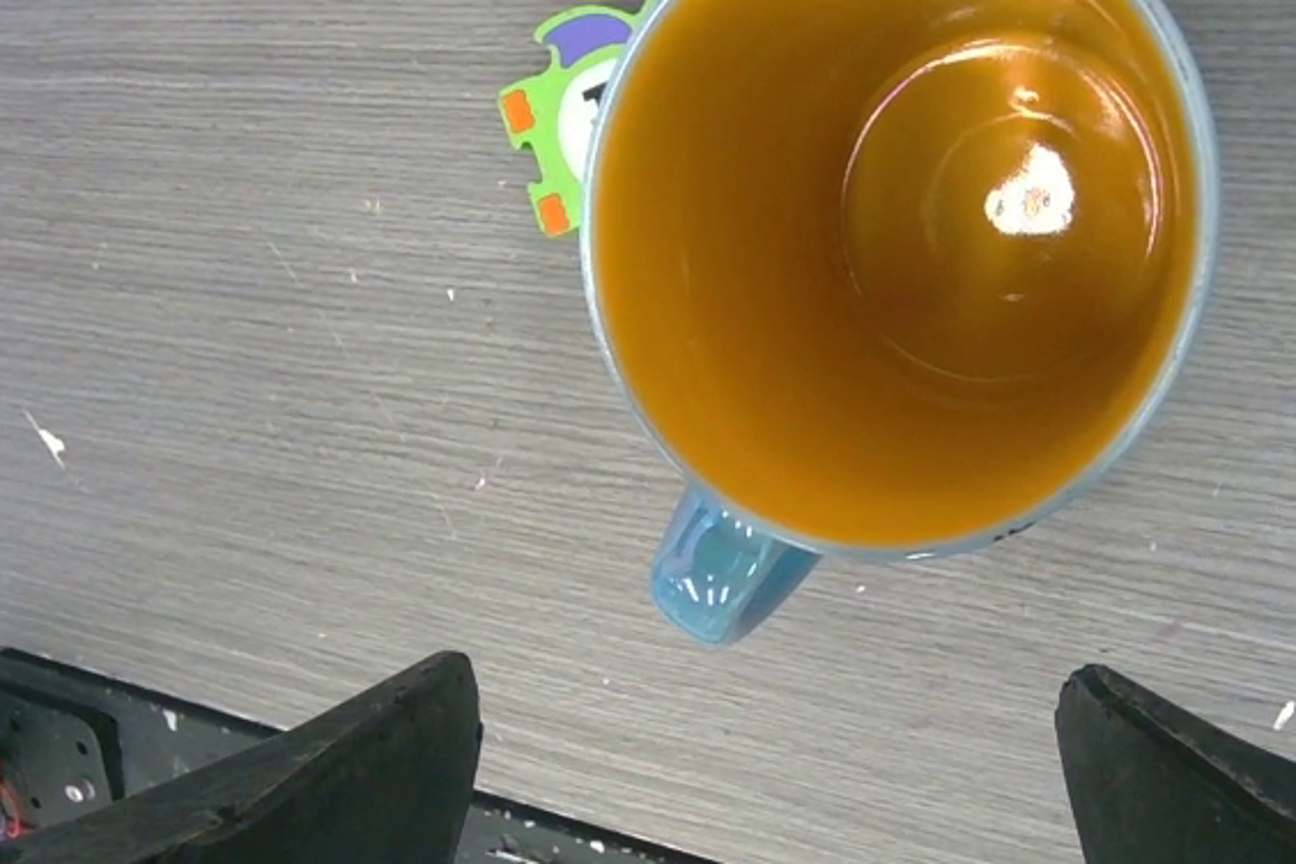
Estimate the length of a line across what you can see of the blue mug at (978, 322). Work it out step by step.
Physical size ≈ 8.1 cm
Endpoints: (594, 322), (1198, 322)
Size in the image = 1198 - 594 = 604 px
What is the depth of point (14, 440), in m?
0.38
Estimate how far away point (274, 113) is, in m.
0.29
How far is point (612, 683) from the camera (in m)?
0.32
